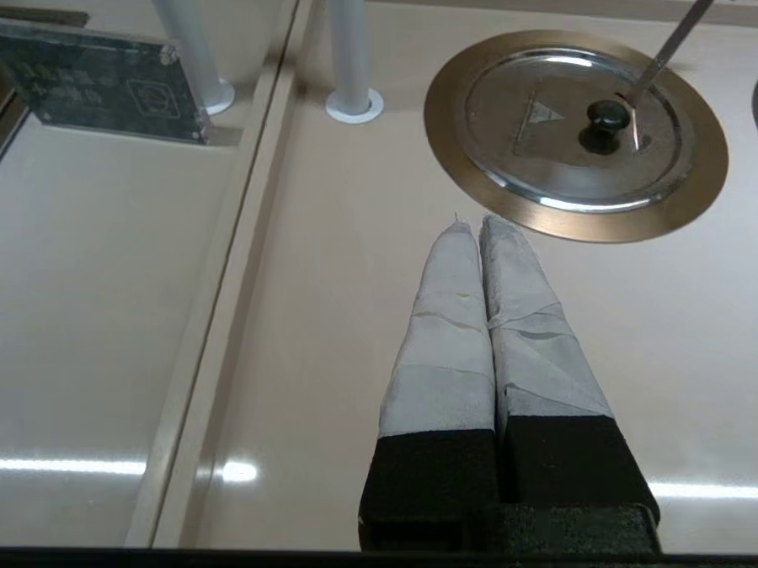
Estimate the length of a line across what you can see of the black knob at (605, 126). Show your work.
Real size ~ 5.4 cm
Edge pixels: (597, 153), (613, 100)
Apparent size = sqrt((613 - 597)**2 + (153 - 100)**2) = 55 px
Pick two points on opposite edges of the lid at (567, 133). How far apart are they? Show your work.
Real size ~ 29.7 cm
Edge pixels: (431, 88), (721, 184)
Apparent size = sqrt((721 - 431)**2 + (184 - 88)**2) = 305 px
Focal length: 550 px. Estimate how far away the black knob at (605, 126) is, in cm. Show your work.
Depth = focal length * real size / apparent size = 550 * 5.4 / 55 = 54.0 cm
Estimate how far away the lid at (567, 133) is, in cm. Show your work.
Depth = focal length * real size / apparent size = 550 * 29.7 / 305 = 53.6 cm
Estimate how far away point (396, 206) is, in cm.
47.9
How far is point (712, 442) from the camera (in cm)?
38.2
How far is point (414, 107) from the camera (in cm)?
54.8
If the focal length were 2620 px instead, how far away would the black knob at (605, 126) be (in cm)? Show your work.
Depth = focal length * real size / apparent size = 2620 * 5.4 / 55 = 257.2 cm
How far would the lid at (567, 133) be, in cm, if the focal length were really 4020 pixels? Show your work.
Depth = focal length * real size / apparent size = 4020 * 29.7 / 305 = 391.5 cm
